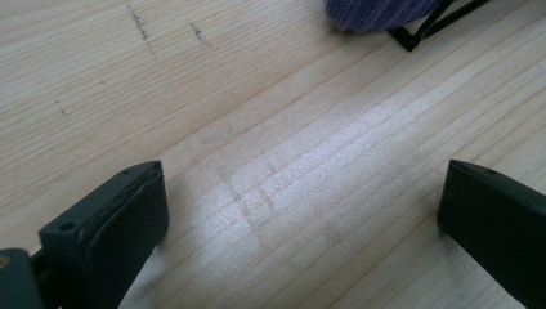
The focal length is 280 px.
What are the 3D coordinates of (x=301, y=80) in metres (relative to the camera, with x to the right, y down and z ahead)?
(0.012, -0.031, 0.116)

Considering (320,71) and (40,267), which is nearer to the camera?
(40,267)

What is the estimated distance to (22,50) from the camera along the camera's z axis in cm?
12.4

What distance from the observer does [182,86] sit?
0.381ft

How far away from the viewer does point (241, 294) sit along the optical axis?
0.091 m

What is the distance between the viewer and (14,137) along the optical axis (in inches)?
4.34

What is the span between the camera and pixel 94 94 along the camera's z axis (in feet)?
0.380

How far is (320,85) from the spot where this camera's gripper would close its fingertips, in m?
0.037

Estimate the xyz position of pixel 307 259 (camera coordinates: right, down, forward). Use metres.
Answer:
(0.011, 0.035, 0.094)

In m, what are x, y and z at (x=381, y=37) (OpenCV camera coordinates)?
(0.048, -0.052, 0.123)

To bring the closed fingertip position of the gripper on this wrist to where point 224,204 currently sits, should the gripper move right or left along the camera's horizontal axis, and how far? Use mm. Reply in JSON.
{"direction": "left", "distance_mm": 27}

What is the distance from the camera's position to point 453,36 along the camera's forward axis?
12.3 centimetres

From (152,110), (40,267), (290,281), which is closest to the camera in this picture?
(40,267)

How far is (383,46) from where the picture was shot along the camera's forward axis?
0.398 feet

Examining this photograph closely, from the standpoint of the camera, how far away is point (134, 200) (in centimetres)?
6.8

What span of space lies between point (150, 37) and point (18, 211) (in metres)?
0.085

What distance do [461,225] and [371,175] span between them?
3.2 cm

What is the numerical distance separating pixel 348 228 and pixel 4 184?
12.8 centimetres

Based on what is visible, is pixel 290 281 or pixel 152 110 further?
pixel 152 110

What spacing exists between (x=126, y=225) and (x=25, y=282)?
0.071 feet

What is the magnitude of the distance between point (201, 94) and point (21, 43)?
8.8 cm

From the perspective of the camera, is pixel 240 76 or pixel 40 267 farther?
pixel 240 76

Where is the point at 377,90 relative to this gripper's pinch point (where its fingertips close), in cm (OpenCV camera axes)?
(3.3, -3.4, 0.1)

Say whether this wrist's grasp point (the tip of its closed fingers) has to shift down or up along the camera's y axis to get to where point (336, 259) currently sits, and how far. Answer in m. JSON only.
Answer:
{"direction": "down", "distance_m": 0.028}

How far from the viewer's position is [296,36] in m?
0.124

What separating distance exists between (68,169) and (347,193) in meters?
0.105

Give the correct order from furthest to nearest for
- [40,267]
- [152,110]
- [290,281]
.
[152,110] → [290,281] → [40,267]
